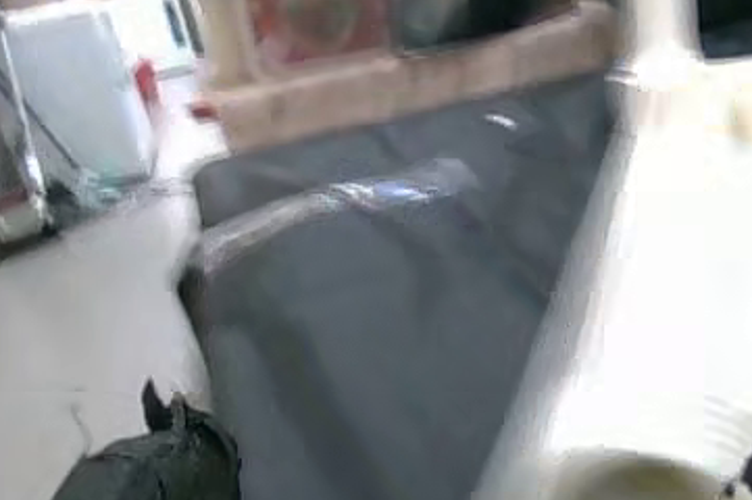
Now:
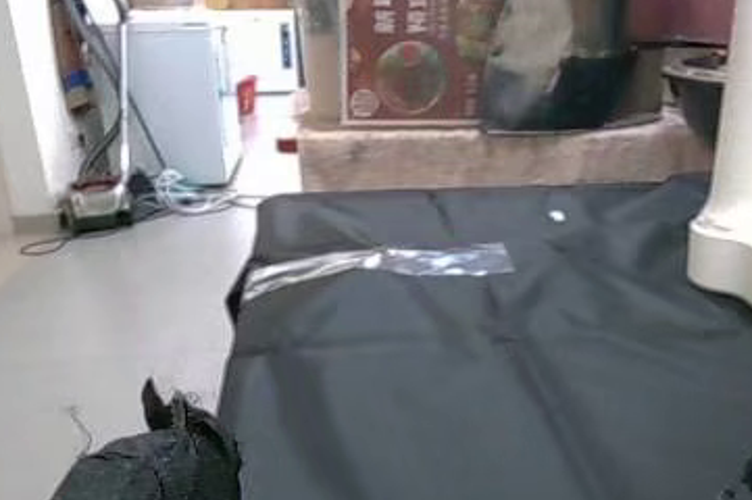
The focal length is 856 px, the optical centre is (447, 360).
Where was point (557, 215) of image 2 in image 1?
[505, 121]
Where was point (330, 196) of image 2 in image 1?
[265, 151]
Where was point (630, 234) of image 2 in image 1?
[579, 128]
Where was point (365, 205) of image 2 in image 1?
[303, 153]
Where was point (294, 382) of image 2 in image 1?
[281, 343]
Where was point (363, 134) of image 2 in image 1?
[280, 86]
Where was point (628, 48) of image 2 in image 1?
out of view
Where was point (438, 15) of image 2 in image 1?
out of view
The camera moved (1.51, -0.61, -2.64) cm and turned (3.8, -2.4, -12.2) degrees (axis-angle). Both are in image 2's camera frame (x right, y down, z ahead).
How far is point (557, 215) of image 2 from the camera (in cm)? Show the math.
In image 1: (505, 121)
Lens distortion: small
Without the rotation = (505, 121) rotated by (-3.8, 2.4, 12.2) degrees = (582, 201)
Shift in x = 582 - 557 = 25 px
Pixels from centre = 582 - 447 = 135 px
Depth = (focal length * move right - pixels from centre * move ahead) / shift = (856 * 1.51 - 135 * (-2.64)) / 25 = (1292.56 - (-356.4)) / 25 = 1648.96 / 25 = 66.0 cm
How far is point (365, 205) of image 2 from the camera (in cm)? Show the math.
In image 1: (303, 153)
Lens distortion: small
Without the rotation = (303, 153) rotated by (-3.8, 2.4, 12.2) degrees = (381, 191)
Shift in x = 381 - 365 = 16 px
Pixels from centre = 381 - 447 = -66 px
Depth = (focal length * move right - pixels from centre * move ahead) / shift = (856 * 1.51 - (-66) * (-2.64)) / 16 = (1292.56 - 174.24) / 16 = 1118.32 / 16 = 69.9 cm
